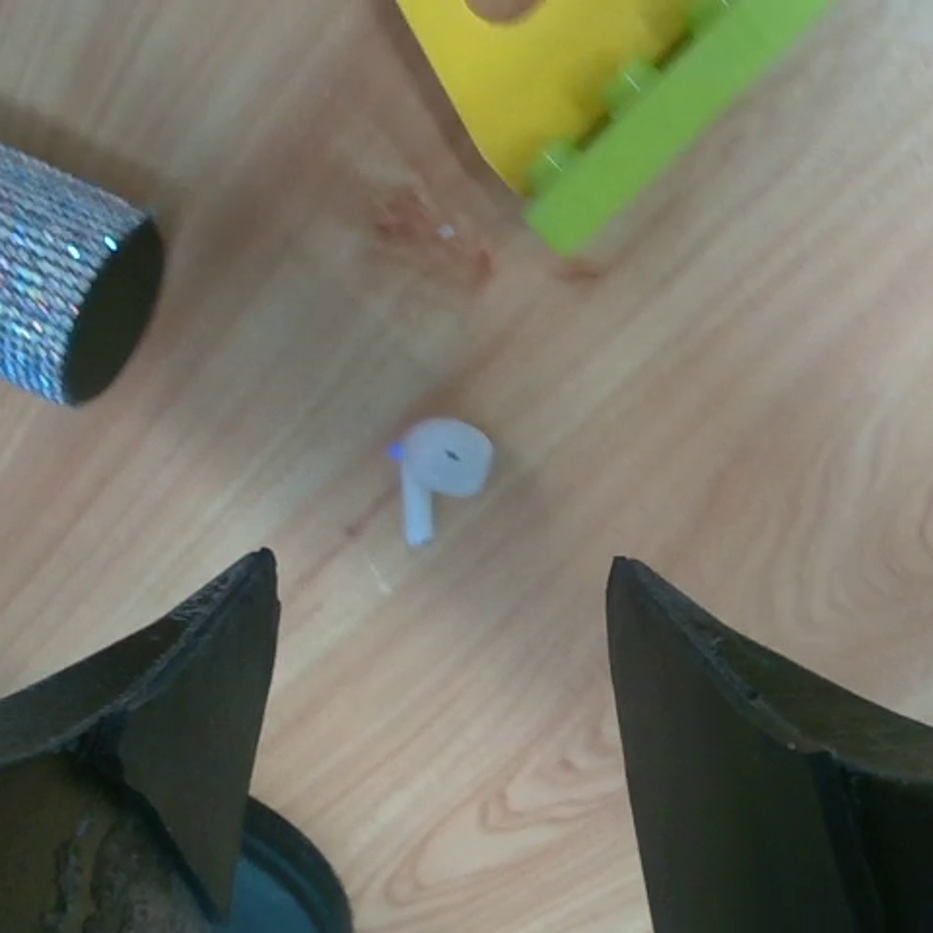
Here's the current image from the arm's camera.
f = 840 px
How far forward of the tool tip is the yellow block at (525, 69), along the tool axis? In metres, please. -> 0.054 metres
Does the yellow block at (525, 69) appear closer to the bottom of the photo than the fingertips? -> no
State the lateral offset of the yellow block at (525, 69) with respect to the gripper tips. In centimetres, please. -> right: 1.3 centimetres
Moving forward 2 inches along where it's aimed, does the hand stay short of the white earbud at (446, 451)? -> no
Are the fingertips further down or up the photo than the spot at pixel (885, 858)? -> up
